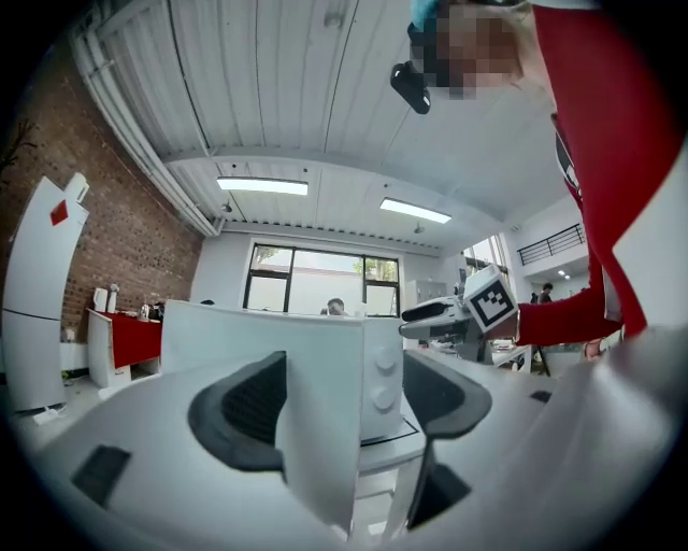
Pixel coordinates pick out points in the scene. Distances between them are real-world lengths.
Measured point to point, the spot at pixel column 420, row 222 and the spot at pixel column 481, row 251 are 4.02 meters apart.
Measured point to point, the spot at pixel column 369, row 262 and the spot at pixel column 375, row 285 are 0.59 meters apart.
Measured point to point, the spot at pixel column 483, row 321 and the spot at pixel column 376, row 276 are 3.69 meters apart.
